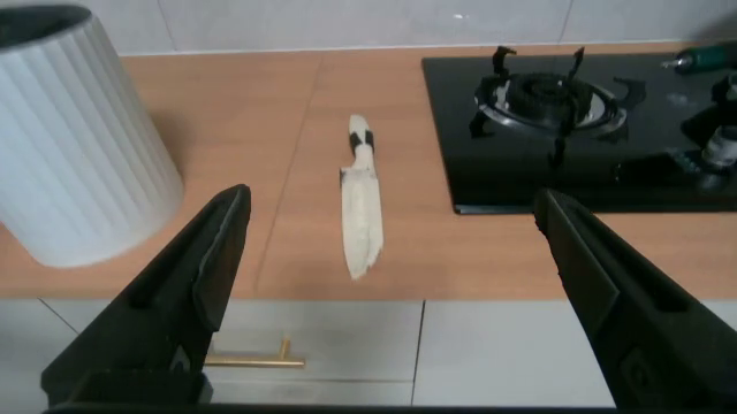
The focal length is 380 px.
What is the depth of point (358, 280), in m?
0.360
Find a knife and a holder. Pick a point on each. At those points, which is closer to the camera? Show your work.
Knife: at (362, 206), depth: about 40.5 cm
Holder: at (78, 137), depth: about 30.7 cm
Depths: 30.7 < 40.5
Closer to the camera: holder
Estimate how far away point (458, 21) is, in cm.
76.4
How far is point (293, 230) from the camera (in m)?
0.398
